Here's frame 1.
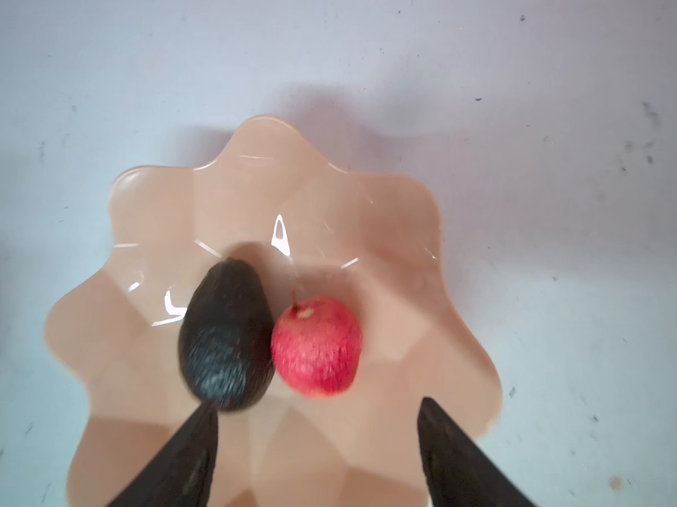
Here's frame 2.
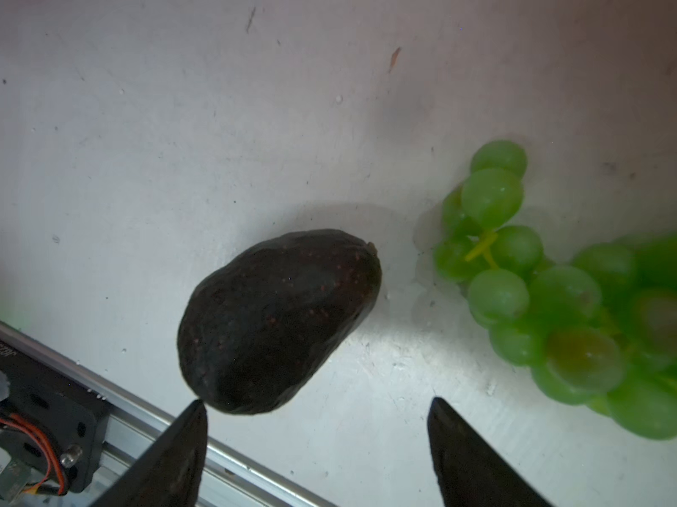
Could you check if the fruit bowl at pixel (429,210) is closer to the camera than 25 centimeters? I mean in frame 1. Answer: yes
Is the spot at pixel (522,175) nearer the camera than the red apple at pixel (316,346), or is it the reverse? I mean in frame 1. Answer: the red apple at pixel (316,346)
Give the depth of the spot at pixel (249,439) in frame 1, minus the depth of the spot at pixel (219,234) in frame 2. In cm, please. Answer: 4.9 centimeters
